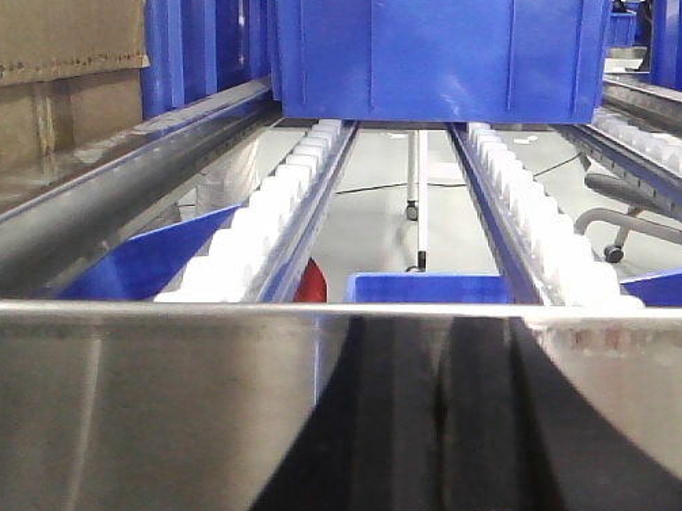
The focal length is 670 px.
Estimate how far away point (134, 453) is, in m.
0.174
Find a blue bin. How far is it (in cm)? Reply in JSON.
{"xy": [412, 26], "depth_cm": 66.6}
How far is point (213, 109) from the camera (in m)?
0.563
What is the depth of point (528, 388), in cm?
8.8
